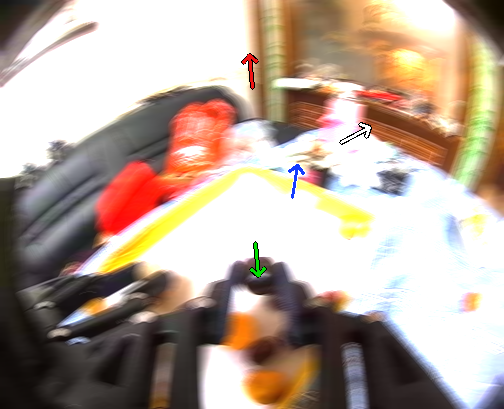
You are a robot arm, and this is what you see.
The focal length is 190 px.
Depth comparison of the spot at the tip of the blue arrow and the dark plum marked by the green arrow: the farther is the spot at the tip of the blue arrow.
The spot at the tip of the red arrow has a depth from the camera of 1297 millimetres.
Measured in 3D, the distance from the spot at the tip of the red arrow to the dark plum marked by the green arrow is 1900 millimetres.
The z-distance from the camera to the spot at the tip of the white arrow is 873 millimetres.
